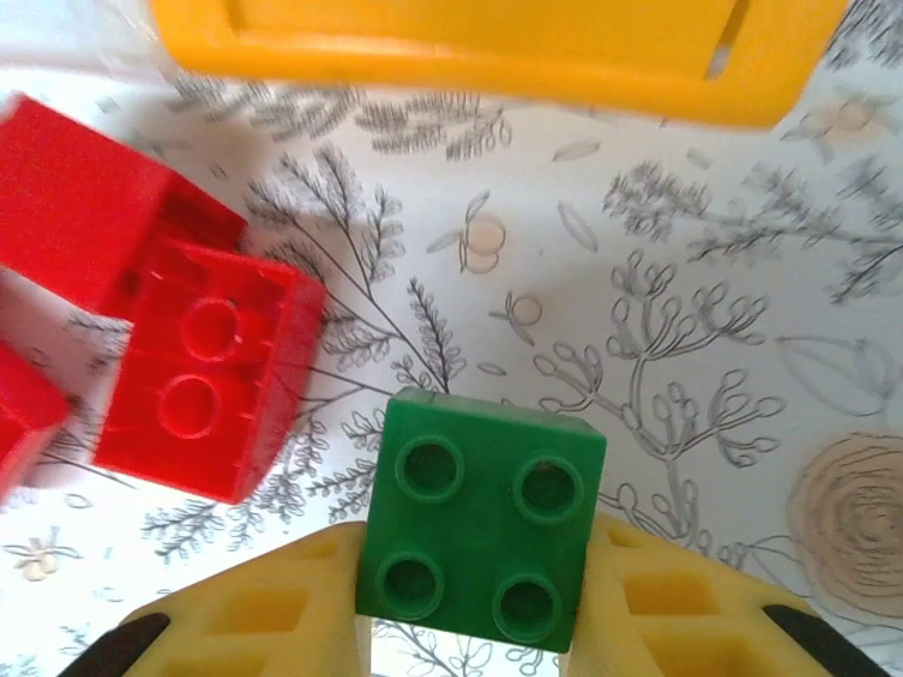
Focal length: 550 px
Q: Which sideways nudge to the green lego at (480, 523) is the risky one with the red lego at (212, 374) nearby, right or left from the camera's view? Return JSON.
A: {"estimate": "left"}
Q: Suppose a toss meant for the red lego at (212, 374) hit the green lego at (480, 523) instead. Did it go wide to the left or right of the target, as seen by the camera? Return JSON.
A: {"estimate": "right"}
